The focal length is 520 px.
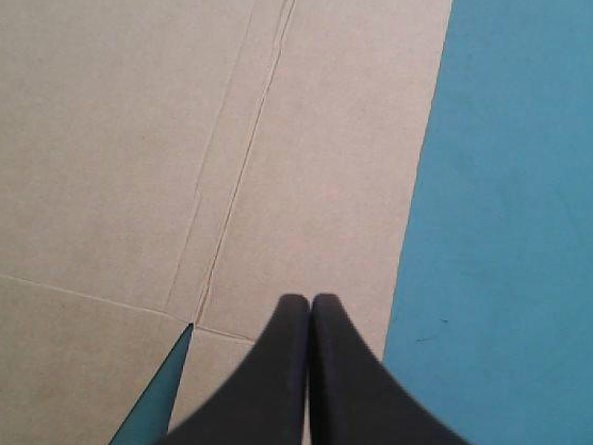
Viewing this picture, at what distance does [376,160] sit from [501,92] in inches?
3.82

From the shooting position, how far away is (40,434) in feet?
0.825

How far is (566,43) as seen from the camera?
34.3cm

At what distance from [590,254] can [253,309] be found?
201 mm

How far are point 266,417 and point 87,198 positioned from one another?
23.3 cm

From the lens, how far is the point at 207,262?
280 millimetres

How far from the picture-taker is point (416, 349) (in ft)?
0.940

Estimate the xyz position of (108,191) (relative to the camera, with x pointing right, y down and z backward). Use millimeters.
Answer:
(-99, -17, -280)

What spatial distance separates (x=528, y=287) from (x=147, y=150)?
0.748ft

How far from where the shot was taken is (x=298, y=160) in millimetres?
299

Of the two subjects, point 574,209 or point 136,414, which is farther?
point 574,209

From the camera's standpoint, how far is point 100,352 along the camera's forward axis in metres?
0.263

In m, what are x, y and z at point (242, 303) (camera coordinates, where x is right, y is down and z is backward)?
(-0.028, 0.042, -0.278)

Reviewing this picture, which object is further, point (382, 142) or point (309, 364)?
point (382, 142)

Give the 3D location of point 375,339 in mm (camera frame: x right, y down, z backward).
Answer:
(42, 62, -284)

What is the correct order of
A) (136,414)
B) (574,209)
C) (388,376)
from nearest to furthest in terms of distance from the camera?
(388,376) → (136,414) → (574,209)

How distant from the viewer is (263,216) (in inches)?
11.39

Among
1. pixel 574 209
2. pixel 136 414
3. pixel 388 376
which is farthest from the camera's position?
pixel 574 209

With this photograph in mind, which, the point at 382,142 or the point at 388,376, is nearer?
the point at 388,376

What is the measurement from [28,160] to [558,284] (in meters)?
0.300

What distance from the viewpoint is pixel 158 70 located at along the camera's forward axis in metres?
0.298

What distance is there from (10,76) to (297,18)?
165 millimetres

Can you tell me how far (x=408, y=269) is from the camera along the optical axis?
0.295 m
